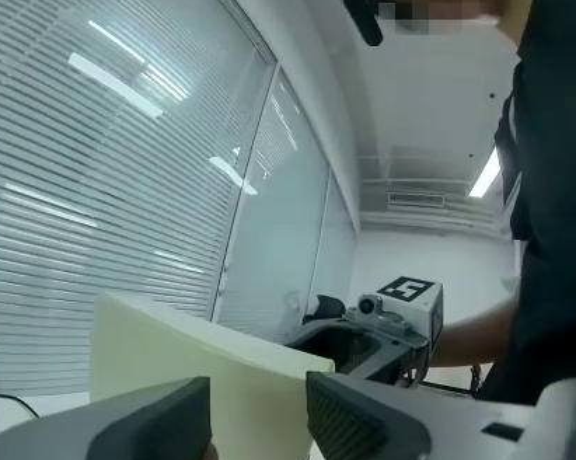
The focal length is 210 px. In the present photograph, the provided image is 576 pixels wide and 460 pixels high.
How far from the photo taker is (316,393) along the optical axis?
7.6 cm

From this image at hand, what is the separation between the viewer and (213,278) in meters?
0.765

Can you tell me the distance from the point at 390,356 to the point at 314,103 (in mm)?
1785

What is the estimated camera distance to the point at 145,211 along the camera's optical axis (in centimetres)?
52.1

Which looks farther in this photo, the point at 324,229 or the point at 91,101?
the point at 324,229

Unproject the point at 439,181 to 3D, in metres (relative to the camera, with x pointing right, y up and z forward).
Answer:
(2.260, 0.776, 2.941)

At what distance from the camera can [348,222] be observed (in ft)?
9.347

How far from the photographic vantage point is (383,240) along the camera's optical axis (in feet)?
11.307

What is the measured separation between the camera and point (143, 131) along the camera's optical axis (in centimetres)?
51.0

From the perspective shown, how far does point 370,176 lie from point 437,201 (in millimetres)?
1127

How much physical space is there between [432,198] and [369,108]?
1.740m

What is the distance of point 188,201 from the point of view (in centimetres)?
66.1

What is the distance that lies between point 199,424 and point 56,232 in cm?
54.2

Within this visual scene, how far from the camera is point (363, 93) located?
2208mm

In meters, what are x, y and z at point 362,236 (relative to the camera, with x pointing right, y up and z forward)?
(1.256, -0.086, 3.575)

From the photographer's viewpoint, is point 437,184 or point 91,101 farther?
point 437,184

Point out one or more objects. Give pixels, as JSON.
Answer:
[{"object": "box", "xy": [168, 347]}]

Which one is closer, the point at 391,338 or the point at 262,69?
the point at 391,338
